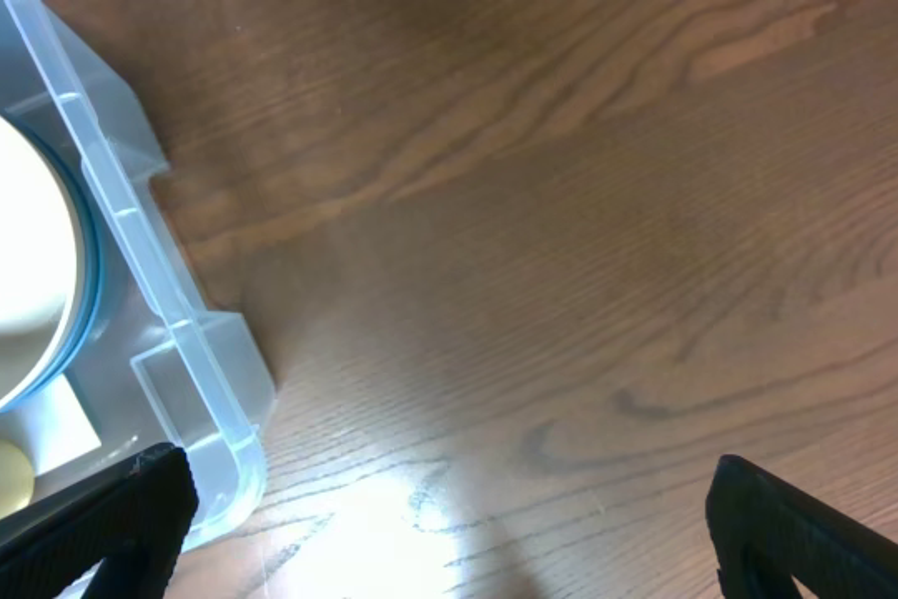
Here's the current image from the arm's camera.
[INFO] gap fingertips the container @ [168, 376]: 30.5 cm
